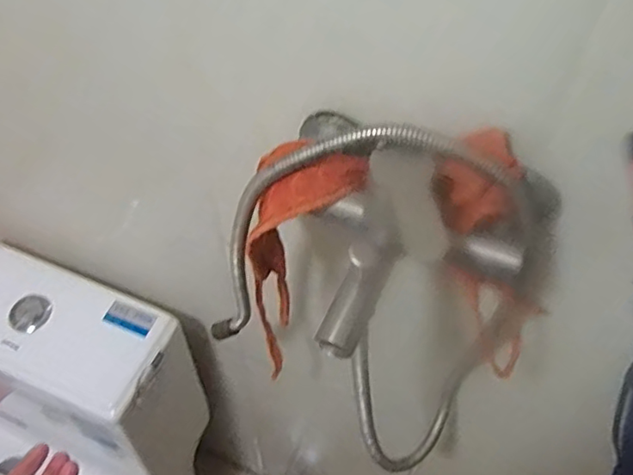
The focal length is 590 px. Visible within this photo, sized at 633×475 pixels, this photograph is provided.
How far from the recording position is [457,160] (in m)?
0.414

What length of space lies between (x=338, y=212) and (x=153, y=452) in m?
0.778

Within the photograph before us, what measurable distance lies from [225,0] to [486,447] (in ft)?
3.791

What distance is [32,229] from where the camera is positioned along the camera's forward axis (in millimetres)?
1108

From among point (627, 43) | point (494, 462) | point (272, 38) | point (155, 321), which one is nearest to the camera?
point (627, 43)

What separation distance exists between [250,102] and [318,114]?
0.247ft

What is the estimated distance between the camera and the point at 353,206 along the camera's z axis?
45.1 centimetres

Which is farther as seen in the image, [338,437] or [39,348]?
[338,437]

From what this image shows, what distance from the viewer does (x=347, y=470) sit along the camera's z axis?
1372 mm

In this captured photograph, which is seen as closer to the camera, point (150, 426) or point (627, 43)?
point (627, 43)

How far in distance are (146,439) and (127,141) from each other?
0.521 metres

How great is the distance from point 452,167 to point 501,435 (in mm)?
1055

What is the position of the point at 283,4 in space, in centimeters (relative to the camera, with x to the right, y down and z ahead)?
(-2.6, -17.9, 45.3)

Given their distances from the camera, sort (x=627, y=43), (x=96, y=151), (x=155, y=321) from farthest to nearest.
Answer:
(x=96, y=151) → (x=155, y=321) → (x=627, y=43)

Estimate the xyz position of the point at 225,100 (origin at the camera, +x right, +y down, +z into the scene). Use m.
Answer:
(-0.084, -0.126, 0.538)

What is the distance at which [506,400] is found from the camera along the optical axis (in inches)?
51.57

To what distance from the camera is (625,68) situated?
379 mm

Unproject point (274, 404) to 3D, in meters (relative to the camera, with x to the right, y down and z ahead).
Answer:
(-0.097, 0.383, 1.353)

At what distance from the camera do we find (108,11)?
0.688 metres

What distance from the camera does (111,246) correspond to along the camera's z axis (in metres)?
1.014

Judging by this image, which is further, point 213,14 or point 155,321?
point 155,321

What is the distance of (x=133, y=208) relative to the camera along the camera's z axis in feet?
3.181

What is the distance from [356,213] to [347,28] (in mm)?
138
